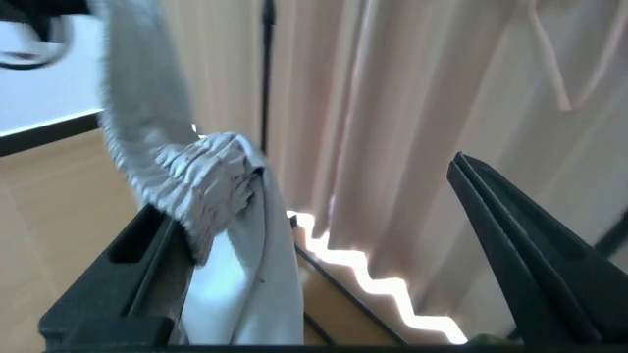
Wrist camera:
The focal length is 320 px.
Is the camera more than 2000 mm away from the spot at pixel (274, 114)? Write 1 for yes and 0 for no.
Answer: 0
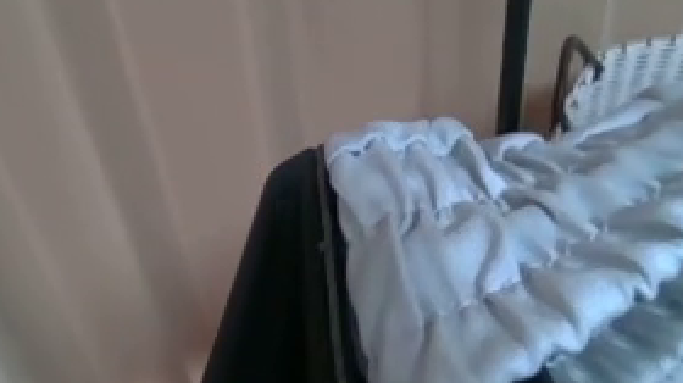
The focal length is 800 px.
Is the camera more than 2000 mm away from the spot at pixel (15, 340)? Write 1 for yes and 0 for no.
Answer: 0
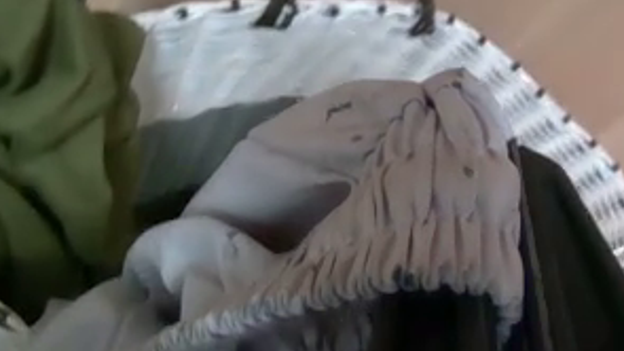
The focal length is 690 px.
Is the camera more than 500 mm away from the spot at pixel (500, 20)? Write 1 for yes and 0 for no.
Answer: 1
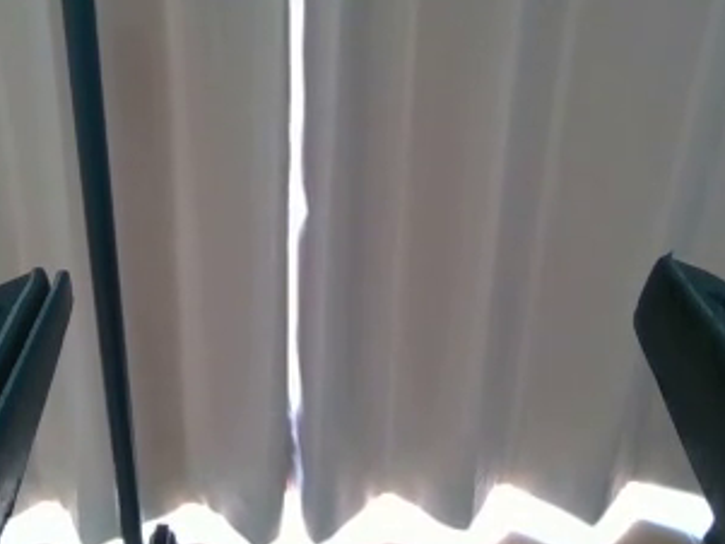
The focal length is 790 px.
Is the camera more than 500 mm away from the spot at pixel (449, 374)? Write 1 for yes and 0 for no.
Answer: 1
